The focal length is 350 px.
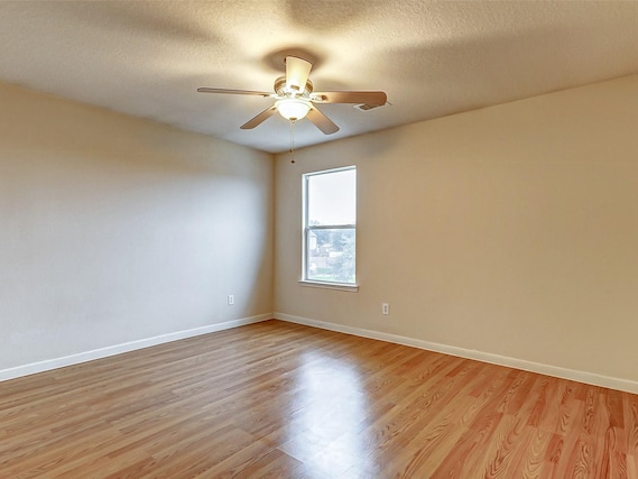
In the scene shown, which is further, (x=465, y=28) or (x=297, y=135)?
(x=297, y=135)

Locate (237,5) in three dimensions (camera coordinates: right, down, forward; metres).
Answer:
(-0.45, -1.28, 1.91)

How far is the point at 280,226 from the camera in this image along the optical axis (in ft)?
16.7

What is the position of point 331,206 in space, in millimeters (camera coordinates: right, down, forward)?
(158, -426, 4627)

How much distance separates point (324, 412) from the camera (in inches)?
91.8

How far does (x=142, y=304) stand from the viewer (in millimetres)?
3677

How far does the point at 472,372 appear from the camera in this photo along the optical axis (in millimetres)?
3051

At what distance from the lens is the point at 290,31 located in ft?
7.07

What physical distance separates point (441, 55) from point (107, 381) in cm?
349

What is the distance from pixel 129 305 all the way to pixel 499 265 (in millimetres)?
3637

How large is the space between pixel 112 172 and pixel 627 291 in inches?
180

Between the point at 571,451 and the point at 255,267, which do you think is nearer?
the point at 571,451

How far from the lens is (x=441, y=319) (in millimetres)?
3621

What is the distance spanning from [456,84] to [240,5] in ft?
5.97

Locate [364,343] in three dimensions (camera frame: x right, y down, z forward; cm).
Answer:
(50, 115, 390)

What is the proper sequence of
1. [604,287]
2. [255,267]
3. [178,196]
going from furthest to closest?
[255,267], [178,196], [604,287]

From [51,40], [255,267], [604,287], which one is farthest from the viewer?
[255,267]

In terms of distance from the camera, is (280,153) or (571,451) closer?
(571,451)

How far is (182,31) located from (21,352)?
284cm

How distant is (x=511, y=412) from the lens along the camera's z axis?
92.7 inches

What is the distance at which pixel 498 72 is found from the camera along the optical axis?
8.76 feet

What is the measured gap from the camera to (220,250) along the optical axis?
175 inches

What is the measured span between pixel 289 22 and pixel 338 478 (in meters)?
2.45
